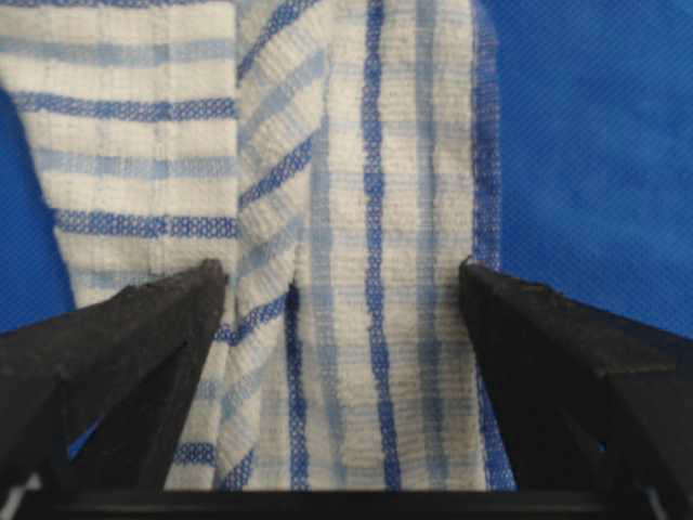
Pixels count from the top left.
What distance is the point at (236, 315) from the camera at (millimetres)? 169 millimetres.
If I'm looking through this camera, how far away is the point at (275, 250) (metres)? 0.166 metres.
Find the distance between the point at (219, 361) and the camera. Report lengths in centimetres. 16.8 centimetres.
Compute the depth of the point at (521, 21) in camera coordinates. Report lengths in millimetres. 184 millimetres.
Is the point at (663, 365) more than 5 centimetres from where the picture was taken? Yes.
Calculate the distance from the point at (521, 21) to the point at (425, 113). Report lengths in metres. 0.041 metres.
